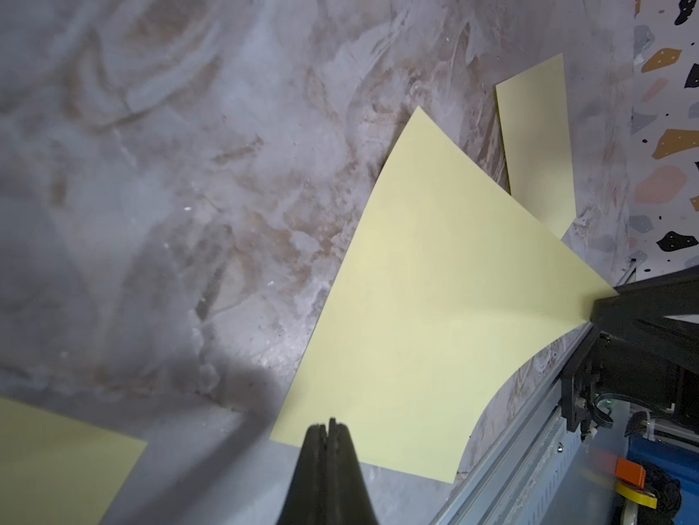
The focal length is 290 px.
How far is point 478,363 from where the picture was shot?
190 mm

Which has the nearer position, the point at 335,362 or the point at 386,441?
the point at 335,362

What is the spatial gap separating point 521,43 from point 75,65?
0.871ft

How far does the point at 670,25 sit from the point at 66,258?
0.787 meters

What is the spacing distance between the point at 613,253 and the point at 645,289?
16.06 inches

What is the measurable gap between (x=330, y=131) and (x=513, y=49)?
180 millimetres

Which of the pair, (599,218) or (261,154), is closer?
(261,154)

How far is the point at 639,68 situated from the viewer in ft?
1.706

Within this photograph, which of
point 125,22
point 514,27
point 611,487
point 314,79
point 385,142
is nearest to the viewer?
point 125,22

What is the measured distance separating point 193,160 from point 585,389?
0.426 m

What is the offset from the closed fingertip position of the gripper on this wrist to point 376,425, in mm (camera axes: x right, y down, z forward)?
(19, 20, 45)

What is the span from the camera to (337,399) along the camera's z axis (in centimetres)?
12.3

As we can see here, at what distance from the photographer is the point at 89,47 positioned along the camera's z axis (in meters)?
0.067

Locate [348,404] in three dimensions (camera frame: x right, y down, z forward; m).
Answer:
(-0.001, 0.058, 0.127)

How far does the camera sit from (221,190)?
8.9cm

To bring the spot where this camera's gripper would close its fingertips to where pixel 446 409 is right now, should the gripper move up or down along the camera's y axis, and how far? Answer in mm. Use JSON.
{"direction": "down", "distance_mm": 29}

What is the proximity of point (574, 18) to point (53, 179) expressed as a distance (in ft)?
1.354

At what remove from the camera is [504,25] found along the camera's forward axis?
0.205m

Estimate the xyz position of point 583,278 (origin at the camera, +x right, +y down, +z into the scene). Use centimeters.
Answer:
(12.8, 0.8, 17.2)

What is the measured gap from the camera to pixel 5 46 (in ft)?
0.190

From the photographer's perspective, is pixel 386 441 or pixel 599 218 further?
pixel 599 218

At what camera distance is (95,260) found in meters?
0.069

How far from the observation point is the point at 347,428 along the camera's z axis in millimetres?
87

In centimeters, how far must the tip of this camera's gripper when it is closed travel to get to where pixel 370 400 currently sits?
4.5

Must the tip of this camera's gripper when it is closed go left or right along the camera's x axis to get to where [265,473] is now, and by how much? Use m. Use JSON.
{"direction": "left", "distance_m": 0.024}

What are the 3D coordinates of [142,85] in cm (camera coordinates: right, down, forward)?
(-5.5, -4.4, 7.4)

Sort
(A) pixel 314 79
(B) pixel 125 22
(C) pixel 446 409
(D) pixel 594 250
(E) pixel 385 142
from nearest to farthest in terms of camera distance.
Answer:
(B) pixel 125 22 < (A) pixel 314 79 < (E) pixel 385 142 < (C) pixel 446 409 < (D) pixel 594 250
